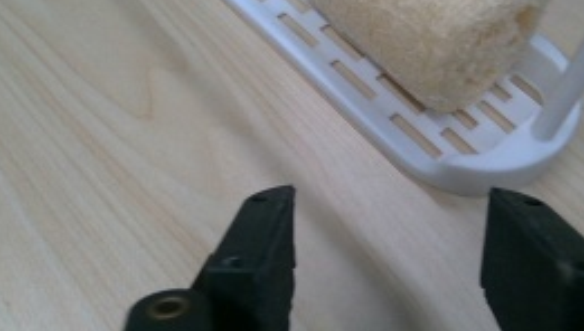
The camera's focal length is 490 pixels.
How far off is the loofah roll @ x=415, y=5 from whoever took this picture? Give it in inches. 5.5
I want to know how far the white slotted rack @ x=394, y=126 is from the loofah roll @ x=415, y=5. Give it in inches. 1.6
Quick sanity check: the white slotted rack @ x=394, y=126 more than 5 inches out from the camera? Yes or no? Yes
What is the distance between the camera and the surface at x=45, y=112? Give it in inches. 7.2
What's the z-distance of the surface at x=517, y=32 from the camera? Give it in inches. 5.7
The surface at x=551, y=25 and the surface at x=224, y=72: distance? Give it in inches. 5.1
